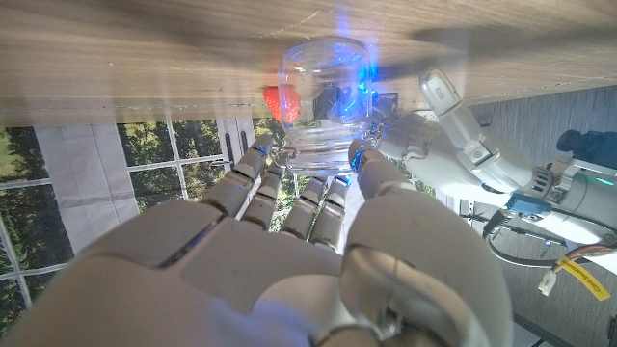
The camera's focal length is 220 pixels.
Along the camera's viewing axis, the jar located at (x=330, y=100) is 13.1cm out.
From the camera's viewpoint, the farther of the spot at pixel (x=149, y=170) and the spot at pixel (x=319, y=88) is the spot at pixel (x=149, y=170).
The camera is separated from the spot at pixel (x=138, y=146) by 55.8cm.
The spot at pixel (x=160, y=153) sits 58.0cm from the camera.
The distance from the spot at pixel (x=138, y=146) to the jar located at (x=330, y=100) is 62.9cm.
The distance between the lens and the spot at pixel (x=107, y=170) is 54.3cm.
